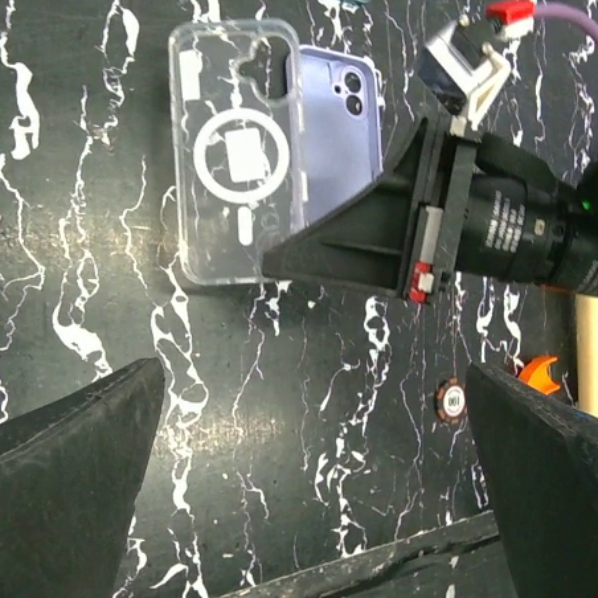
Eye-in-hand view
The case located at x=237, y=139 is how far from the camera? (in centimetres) The depth is 31.8 cm.
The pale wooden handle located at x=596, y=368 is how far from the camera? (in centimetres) The depth is 54.6 cm.
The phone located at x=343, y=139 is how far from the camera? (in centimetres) The depth is 39.4 cm.
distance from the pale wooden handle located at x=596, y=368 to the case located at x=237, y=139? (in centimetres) My estimate is 44.5 cm.
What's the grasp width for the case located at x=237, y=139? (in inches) I'd estimate 2.9 in.
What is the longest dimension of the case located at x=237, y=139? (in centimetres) 16.6 cm end to end.
